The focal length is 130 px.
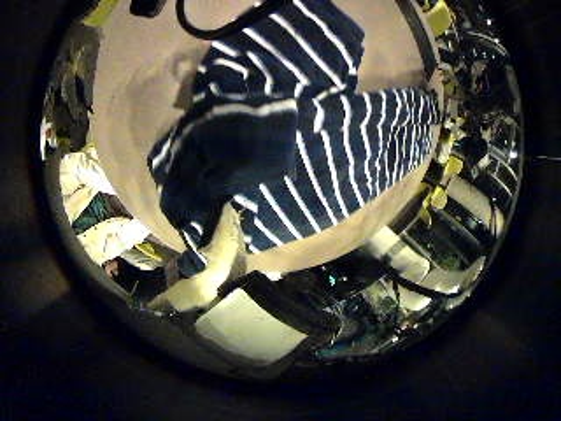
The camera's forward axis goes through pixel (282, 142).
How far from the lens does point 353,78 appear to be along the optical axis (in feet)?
0.446

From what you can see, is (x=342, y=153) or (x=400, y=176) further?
(x=400, y=176)

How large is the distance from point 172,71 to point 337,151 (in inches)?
8.02

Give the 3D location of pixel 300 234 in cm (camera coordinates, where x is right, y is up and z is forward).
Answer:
(2.6, -13.4, 16.8)

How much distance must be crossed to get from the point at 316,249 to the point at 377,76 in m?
0.359

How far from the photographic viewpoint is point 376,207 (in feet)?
0.824

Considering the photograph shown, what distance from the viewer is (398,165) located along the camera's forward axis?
0.204 metres

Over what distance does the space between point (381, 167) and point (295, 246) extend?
0.713 feet

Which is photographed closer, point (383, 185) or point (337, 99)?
point (337, 99)

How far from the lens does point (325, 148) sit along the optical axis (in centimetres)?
14.9

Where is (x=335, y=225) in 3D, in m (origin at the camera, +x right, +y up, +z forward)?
(0.106, -0.166, 0.226)

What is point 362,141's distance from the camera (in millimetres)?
157

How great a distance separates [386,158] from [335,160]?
0.381ft

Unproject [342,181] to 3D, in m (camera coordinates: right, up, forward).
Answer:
(0.083, -0.055, 0.170)

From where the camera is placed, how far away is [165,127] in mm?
111

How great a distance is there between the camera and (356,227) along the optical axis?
0.255 m

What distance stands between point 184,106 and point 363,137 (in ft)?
0.690

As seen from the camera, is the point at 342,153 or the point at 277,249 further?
the point at 277,249

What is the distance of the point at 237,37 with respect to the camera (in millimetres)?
99

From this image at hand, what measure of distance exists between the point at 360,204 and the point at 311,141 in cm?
14.3

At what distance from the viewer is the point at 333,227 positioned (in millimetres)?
226

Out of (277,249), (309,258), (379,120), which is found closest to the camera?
(379,120)

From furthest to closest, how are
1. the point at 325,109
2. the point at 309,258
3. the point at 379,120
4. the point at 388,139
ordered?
the point at 309,258, the point at 388,139, the point at 379,120, the point at 325,109
